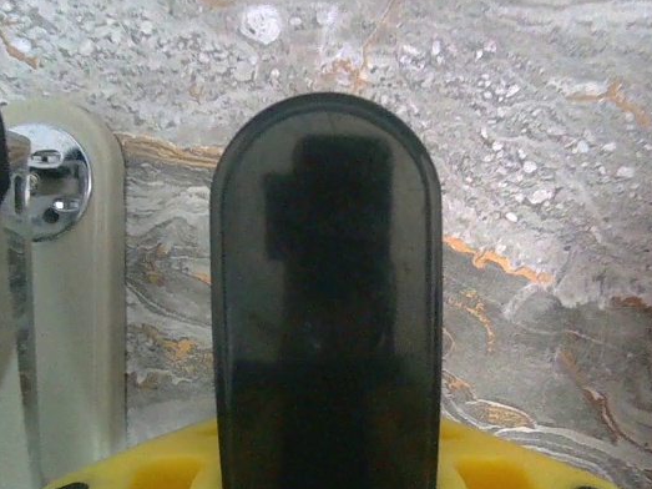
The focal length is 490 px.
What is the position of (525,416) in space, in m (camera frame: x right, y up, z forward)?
(0.049, -0.042, 0.120)

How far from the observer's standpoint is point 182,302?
4.77 inches

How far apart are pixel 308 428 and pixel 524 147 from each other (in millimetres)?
94

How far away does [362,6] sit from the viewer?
12.5 cm

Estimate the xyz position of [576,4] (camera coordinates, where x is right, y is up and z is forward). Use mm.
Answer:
(64, 61, 125)

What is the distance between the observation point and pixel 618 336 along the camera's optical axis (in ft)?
0.40

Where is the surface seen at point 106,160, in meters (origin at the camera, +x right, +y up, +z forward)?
(-0.055, 0.021, 0.121)

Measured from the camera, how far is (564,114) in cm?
12.4

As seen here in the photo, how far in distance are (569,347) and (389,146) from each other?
0.09 metres

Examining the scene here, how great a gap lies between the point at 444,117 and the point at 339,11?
0.124ft

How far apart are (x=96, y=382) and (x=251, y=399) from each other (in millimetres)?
75

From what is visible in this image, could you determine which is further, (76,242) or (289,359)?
(76,242)

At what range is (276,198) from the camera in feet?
0.20

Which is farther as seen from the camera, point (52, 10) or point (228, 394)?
point (52, 10)

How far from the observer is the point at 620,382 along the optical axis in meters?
0.12

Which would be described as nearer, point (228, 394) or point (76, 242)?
point (228, 394)

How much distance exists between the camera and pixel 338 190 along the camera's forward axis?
6.1 centimetres

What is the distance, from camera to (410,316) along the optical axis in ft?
0.20

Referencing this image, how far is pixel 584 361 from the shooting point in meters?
0.12

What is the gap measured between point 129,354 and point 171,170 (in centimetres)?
4.7

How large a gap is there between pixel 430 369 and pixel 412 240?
1.7 cm
